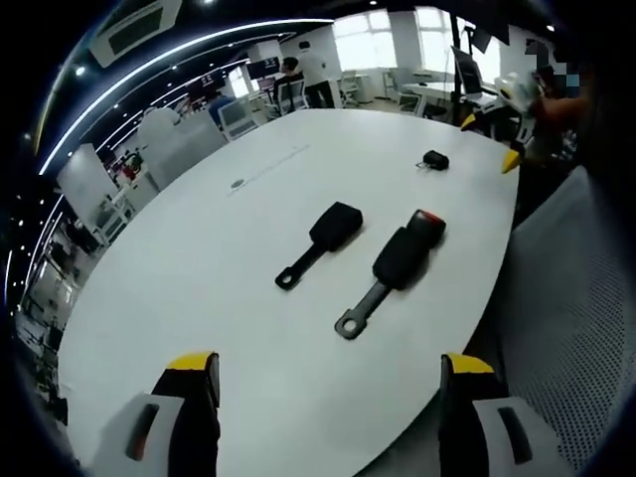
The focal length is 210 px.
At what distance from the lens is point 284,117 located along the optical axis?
3.138 feet

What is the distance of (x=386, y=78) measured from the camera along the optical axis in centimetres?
292.4

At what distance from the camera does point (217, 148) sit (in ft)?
3.132

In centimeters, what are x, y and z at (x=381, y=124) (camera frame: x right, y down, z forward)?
(18.6, -45.0, 62.0)

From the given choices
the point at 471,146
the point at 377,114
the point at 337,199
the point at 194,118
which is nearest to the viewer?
the point at 337,199

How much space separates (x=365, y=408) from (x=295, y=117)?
44.39 inches

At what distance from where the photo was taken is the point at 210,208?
474mm

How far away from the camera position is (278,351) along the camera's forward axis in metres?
0.227

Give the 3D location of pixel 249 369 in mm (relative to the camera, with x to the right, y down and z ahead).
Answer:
(-95, 141, 217)

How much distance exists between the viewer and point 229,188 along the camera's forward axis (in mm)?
517

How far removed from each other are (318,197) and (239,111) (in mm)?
2796

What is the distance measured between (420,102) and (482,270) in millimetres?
2169

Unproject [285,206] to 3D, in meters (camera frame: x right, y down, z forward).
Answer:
(-0.082, -0.093, 0.400)

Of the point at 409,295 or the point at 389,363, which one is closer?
the point at 389,363

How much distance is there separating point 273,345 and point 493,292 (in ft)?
0.975

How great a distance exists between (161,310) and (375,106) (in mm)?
4015

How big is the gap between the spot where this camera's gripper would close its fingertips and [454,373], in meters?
0.070

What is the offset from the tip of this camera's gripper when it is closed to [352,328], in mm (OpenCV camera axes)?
(24, 26, 112)

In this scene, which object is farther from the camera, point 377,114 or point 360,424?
point 377,114

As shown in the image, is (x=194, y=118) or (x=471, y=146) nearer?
(x=471, y=146)

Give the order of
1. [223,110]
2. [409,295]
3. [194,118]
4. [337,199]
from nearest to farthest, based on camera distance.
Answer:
[409,295] → [337,199] → [194,118] → [223,110]

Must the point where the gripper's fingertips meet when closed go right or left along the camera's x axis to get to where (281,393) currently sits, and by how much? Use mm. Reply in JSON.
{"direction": "left", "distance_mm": 55}

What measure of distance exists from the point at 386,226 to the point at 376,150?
0.920ft

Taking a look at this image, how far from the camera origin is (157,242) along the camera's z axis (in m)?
0.448

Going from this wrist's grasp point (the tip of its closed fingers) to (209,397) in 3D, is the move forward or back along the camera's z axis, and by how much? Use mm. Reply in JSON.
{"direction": "back", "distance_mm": 53}

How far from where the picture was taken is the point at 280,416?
0.577ft

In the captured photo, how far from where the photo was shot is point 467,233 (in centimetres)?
27.7
